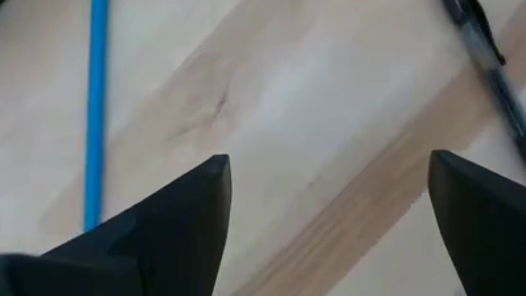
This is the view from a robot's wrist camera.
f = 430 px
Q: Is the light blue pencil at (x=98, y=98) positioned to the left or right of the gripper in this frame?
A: left
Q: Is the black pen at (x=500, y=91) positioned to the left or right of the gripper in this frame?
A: right
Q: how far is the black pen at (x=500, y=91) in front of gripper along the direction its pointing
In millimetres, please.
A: 98 mm
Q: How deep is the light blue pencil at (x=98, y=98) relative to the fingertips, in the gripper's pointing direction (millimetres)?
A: 106 mm
